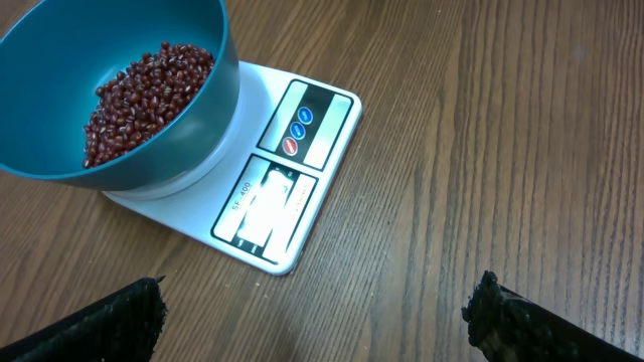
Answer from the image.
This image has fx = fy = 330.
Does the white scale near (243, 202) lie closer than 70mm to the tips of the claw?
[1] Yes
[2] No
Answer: [2] No
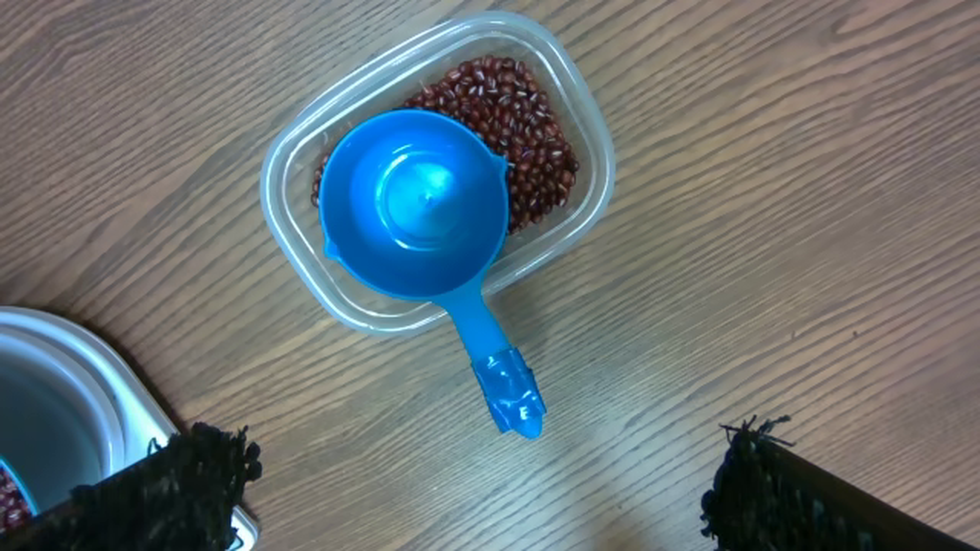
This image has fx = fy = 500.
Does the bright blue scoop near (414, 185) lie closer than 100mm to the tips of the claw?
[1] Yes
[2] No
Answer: [2] No
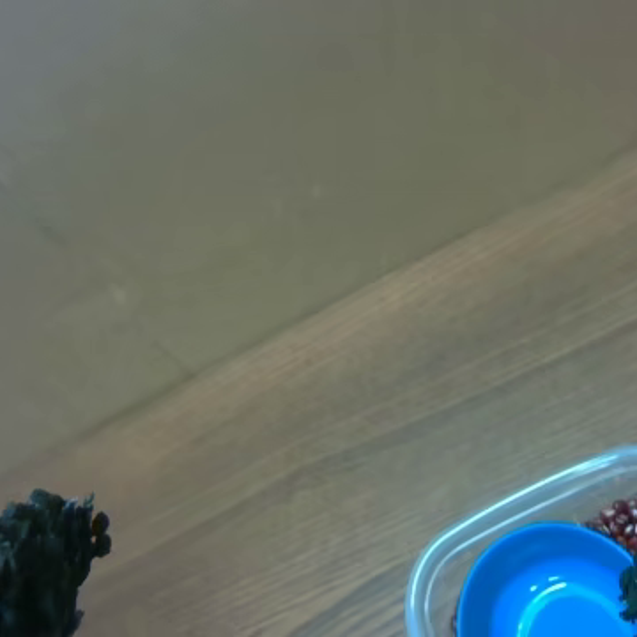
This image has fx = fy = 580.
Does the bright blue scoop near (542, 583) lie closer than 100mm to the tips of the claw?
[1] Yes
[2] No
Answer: [2] No
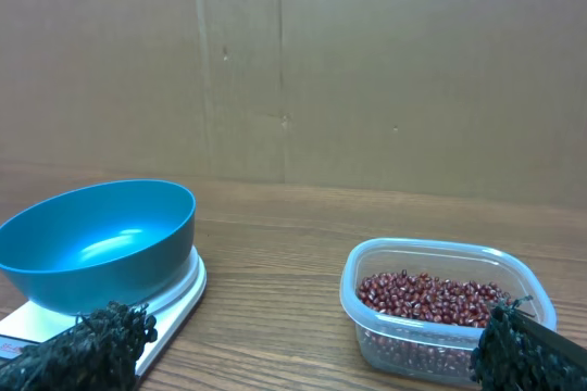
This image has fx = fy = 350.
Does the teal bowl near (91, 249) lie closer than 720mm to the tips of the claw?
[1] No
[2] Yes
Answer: [2] Yes
